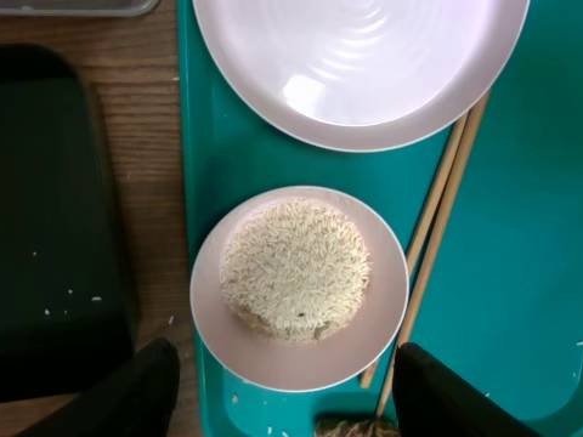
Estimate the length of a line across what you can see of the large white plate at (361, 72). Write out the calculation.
Real span ~ 15.5 cm
Edges: (224, 75), (497, 75)
Span in the image = 497 - 224 = 273 px
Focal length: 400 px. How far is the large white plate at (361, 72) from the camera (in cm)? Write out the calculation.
Distance = focal length * real span / span in the image = 400 * 15.5 / 273 = 22.7 cm
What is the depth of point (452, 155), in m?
0.246
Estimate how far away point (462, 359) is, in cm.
28.6
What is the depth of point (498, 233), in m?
0.268
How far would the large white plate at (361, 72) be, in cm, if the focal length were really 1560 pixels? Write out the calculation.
Distance = focal length * real span / span in the image = 1560 * 15.5 / 273 = 88.6 cm
